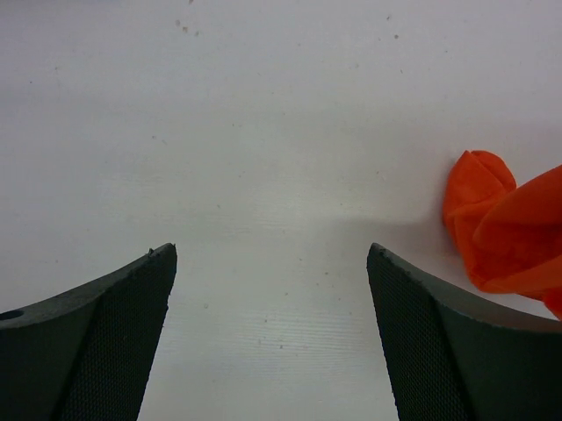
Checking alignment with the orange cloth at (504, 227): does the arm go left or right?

right

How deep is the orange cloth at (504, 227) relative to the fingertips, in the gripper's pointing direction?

approximately 12.0 centimeters

